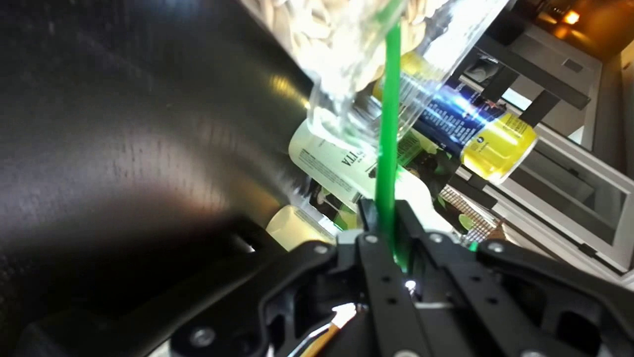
| the spot at pixel 237,221 behind the green handle seen at 389,124 (depth) | 5.6 inches. |
| the spot at pixel 440,206 behind the spot at pixel 278,308 (depth) | 12.5 inches. |
| the spot at pixel 173,260 behind the spot at pixel 67,315 (depth) | 2.5 inches. |
| distance camera to the spot at pixel 74,42 | 4.0 inches. |
| the spot at pixel 95,82 depth from viewpoint | 4.5 inches. |
| the spot at pixel 67,315 to the green handle seen at 389,124 dist | 7.0 inches. |
| the spot at pixel 440,206–the spot at pixel 173,260 distance | 11.5 inches. |
